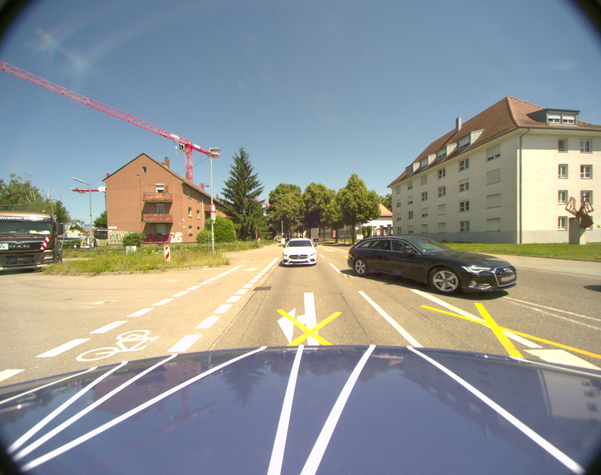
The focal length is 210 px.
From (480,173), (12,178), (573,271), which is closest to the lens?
(573,271)

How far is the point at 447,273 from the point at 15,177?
60888mm

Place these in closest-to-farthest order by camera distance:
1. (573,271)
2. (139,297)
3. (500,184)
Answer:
(139,297) < (573,271) < (500,184)

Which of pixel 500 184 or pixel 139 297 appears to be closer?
pixel 139 297

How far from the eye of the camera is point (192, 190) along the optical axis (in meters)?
32.4

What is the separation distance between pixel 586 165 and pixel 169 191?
48294 mm

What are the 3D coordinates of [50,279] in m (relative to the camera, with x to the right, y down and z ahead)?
(-11.89, 1.87, 9.98)

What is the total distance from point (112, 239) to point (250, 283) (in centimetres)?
3015

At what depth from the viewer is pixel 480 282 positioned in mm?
4426

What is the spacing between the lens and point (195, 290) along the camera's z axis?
7.07 metres

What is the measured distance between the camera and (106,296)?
22.2ft

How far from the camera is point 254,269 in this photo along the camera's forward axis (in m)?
11.2

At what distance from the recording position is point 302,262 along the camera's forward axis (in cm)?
1037

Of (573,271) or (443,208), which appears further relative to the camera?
(443,208)

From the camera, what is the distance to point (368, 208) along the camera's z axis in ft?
104

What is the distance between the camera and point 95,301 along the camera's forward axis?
20.2ft

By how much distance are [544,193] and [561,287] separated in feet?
77.5

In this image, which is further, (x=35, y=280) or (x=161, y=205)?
(x=161, y=205)

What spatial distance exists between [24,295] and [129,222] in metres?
24.6

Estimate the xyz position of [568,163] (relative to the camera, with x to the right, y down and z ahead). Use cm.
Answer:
(2758, -787, 2178)

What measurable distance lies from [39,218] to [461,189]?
39681 mm

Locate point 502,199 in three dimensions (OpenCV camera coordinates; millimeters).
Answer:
(21920, -4368, 22990)

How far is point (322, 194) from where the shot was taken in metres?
61.0
